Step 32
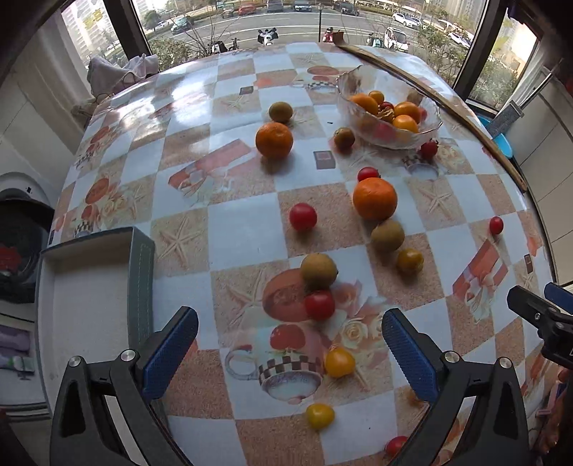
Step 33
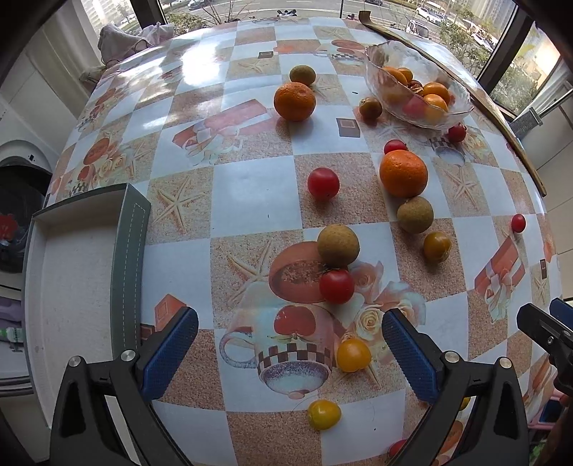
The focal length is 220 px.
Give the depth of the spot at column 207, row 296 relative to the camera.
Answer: 14.1 cm
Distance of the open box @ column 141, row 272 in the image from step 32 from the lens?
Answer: 15.6 cm
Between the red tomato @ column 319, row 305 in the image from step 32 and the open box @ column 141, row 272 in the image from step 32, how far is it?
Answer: 14.7 cm
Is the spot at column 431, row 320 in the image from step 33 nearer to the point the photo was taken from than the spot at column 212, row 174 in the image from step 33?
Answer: yes
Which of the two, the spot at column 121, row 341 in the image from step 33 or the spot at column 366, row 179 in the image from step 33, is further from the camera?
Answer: the spot at column 366, row 179 in the image from step 33
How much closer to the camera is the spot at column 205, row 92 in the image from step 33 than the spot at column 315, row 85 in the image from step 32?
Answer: 6.3 cm
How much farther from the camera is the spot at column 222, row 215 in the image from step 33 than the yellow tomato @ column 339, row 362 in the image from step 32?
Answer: 2.1 cm
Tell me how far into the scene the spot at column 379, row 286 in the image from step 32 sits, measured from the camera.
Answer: 16.7 cm
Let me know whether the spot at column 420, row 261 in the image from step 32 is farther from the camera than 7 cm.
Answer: yes
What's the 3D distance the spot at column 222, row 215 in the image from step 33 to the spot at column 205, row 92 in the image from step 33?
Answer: 16.5 cm
